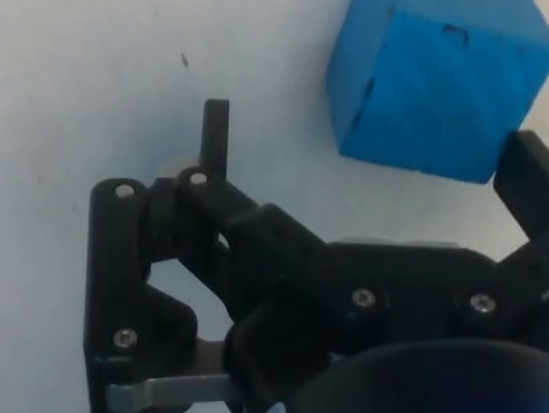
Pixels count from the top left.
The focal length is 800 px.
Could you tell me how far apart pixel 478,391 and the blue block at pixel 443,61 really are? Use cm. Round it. It comes to 13 centimeters.
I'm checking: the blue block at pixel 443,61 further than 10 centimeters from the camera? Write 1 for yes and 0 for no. 1
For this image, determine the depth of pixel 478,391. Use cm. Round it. It's roughly 11 centimeters from the lens.
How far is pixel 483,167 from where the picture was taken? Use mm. The camera is 245 millimeters from pixel 483,167.
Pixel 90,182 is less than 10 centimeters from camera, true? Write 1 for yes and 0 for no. 0
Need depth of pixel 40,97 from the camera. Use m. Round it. Close to 0.29 meters.
